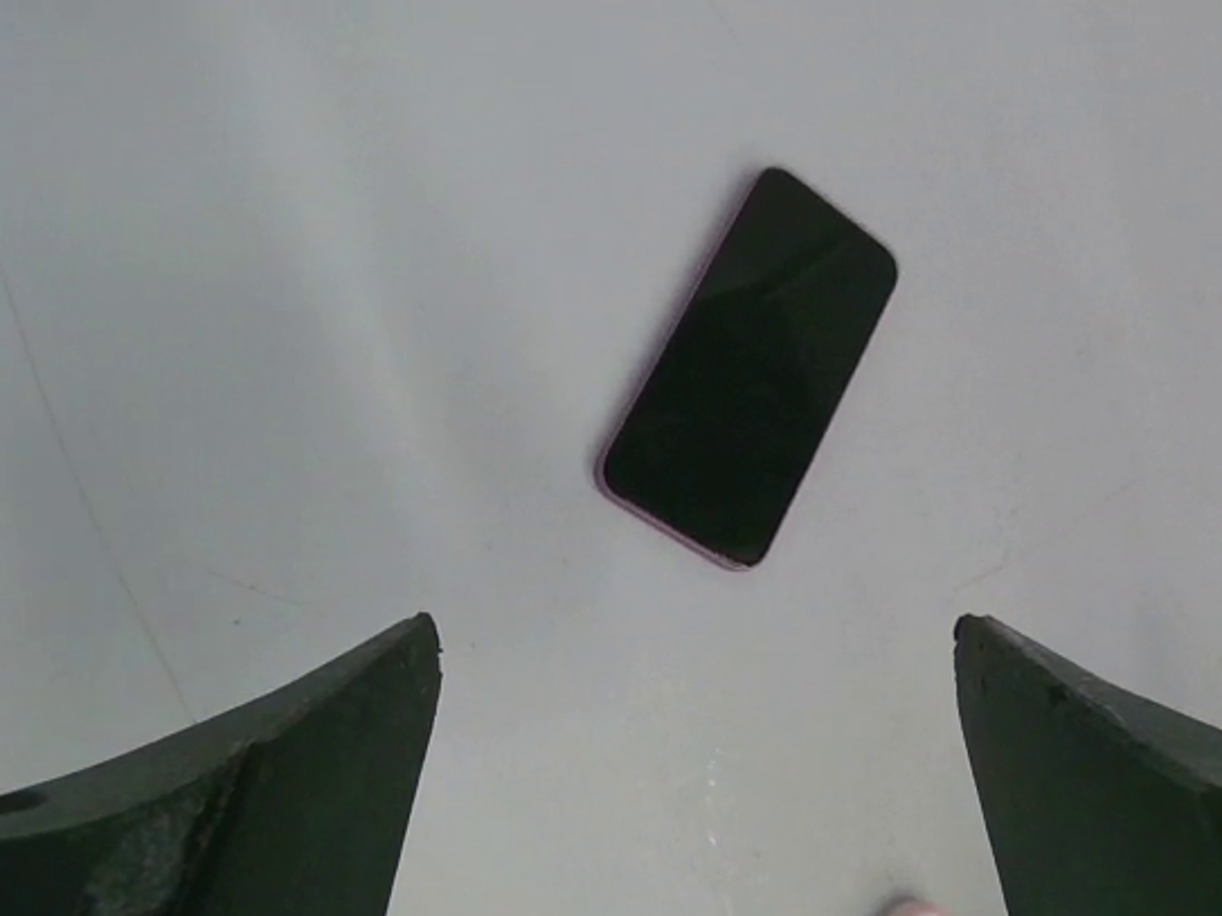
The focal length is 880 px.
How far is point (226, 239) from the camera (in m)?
0.259
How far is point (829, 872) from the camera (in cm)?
33.0
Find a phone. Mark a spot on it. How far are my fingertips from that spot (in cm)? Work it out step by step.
Where the fingertips would meet: pixel (694, 638), depth ≈ 14.9 cm
Phone: pixel (710, 453), depth ≈ 31.9 cm
Forward = object depth - fingertip depth = 31.9 - 14.9 = 17.0 cm
Right of the fingertips ≈ 0.3 cm
Down from the fingertips ≈ -4.7 cm
Straight-line distance = sqrt(forward^2 + right^2 + down^2) = sqrt(17.0^2 + 0.3^2 + (-4.7)^2) = 17.6 cm
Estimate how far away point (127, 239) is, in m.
0.249
